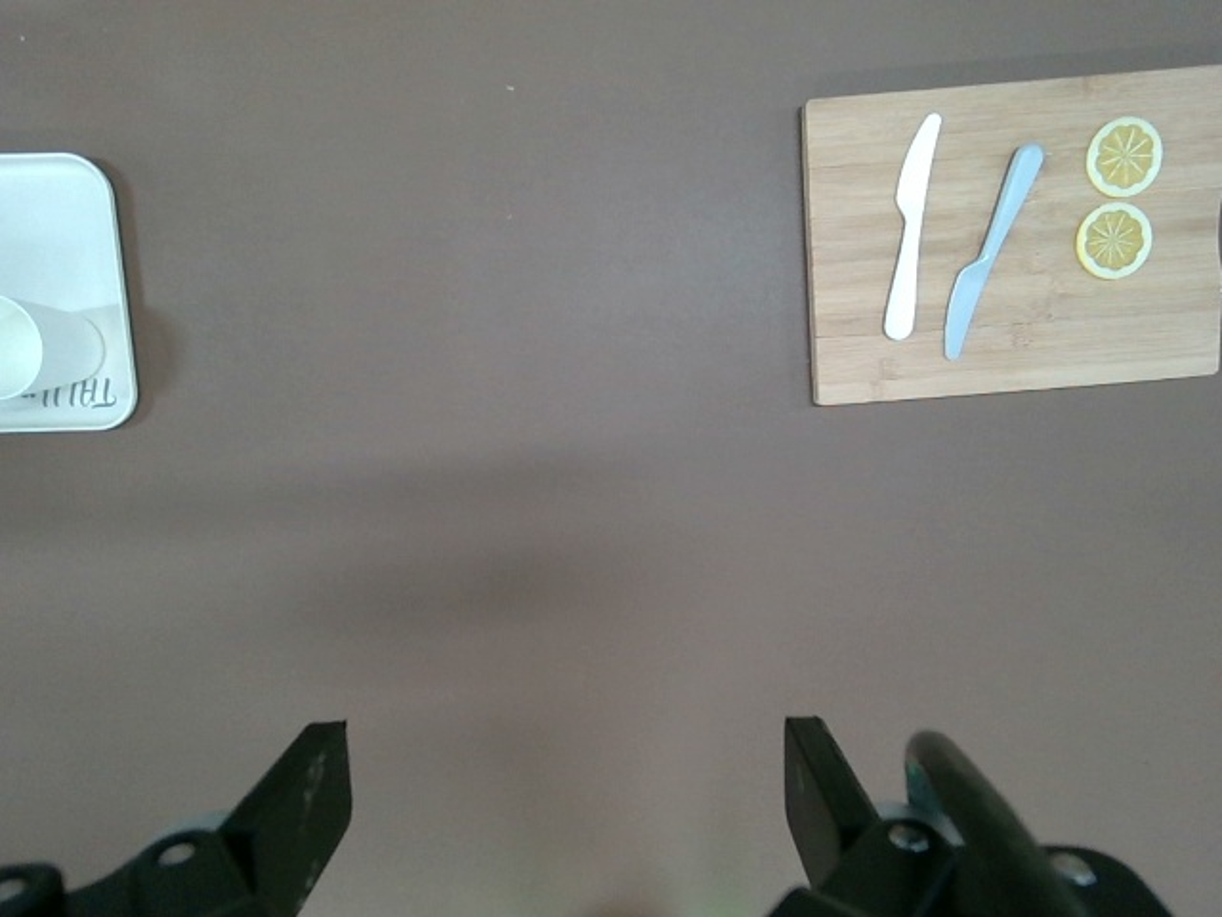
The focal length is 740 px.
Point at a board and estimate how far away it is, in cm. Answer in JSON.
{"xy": [860, 344], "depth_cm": 59.7}
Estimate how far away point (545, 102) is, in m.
0.580
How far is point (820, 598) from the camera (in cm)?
64.0
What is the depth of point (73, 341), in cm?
59.7
